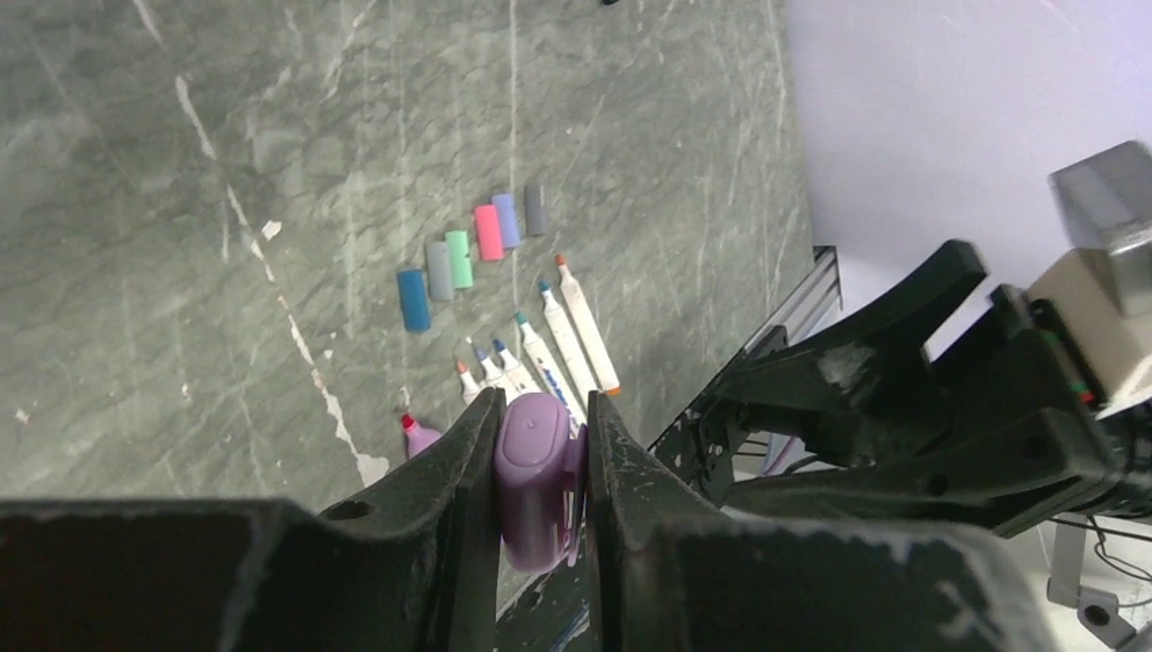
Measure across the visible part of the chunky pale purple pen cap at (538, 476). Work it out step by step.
True size ≈ 3.7 cm
Edges: (534, 573), (542, 392)
Apparent size = √((542 - 534)² + (573 - 392)²) = 181 px
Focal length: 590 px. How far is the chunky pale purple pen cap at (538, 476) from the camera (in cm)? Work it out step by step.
Distance from the camera = focal length · true size / apparent size = 590 · 3.7 / 181 = 12.1 cm
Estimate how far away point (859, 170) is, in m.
0.701
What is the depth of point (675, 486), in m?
0.085
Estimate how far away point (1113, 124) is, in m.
0.542
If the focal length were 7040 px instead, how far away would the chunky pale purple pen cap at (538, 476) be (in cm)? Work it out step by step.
Distance from the camera = focal length · true size / apparent size = 7040 · 3.7 / 181 = 143.9 cm
